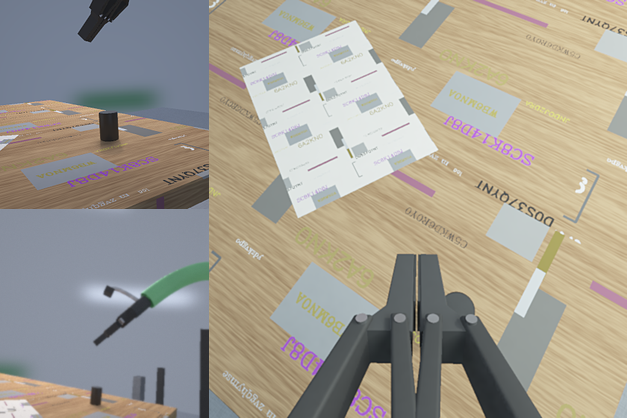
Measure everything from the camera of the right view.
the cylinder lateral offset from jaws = right by 4 cm
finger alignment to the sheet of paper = left by 13 cm, up by 4 cm
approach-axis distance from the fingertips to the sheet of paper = 31 cm
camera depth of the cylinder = 28 cm
